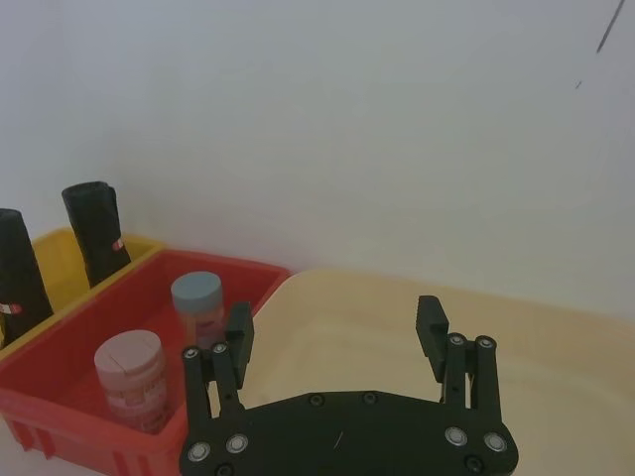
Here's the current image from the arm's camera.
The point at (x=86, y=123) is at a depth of 48.9 cm.
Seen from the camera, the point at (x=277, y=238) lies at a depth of 46.6 cm.
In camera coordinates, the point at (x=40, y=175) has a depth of 55.7 cm.
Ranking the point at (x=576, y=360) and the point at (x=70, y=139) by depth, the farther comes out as the point at (x=70, y=139).
